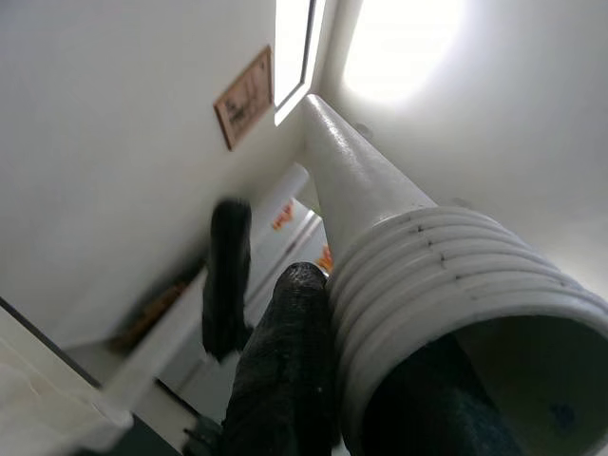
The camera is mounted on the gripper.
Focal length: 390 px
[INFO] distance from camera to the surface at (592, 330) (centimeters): 6.2
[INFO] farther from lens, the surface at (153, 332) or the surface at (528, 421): surface at (153, 332)
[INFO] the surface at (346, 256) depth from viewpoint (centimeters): 7.6
